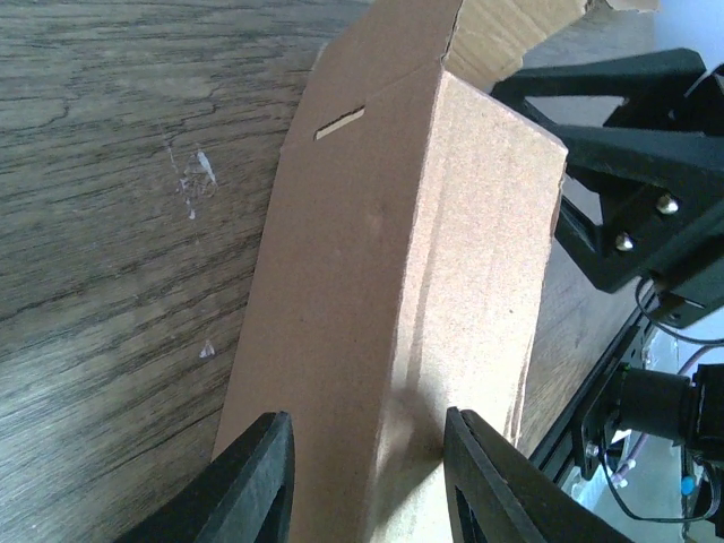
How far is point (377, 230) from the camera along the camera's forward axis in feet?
0.333

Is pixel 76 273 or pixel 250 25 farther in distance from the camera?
pixel 250 25

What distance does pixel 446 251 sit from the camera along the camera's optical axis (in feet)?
0.319

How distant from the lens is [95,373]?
131 mm

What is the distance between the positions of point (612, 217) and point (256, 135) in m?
0.138

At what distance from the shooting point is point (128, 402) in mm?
137

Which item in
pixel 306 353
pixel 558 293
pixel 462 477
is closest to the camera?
pixel 462 477

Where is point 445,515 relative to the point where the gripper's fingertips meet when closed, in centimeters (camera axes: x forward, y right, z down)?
(0.2, 1.7, 1.8)

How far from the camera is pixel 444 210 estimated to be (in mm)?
97

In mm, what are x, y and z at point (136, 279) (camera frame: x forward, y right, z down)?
(137, -72, 1)

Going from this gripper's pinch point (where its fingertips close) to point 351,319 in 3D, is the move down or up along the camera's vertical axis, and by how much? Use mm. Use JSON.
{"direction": "up", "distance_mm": 25}

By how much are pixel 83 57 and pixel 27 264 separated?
0.199 ft

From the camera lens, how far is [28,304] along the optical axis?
4.67 inches

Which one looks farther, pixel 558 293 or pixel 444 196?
pixel 558 293

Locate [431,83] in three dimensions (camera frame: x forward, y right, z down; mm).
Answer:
(98, 14, -43)

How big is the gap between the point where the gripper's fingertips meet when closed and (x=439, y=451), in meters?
0.016

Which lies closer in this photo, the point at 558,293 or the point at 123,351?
the point at 123,351

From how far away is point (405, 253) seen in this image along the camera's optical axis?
0.092m

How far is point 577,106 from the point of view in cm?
37.2

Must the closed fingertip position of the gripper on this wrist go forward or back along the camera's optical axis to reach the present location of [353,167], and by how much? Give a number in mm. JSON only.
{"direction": "forward", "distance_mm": 22}

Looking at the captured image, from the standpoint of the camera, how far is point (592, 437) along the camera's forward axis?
409 mm

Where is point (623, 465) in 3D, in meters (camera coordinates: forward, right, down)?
(0.493, 0.290, 0.214)

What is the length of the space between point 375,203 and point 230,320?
83 mm

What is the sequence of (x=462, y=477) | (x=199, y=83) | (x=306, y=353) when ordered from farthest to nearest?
(x=199, y=83) > (x=306, y=353) > (x=462, y=477)

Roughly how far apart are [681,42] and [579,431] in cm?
51.6

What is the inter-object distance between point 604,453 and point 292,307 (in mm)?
412

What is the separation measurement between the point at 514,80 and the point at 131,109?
14.8 cm
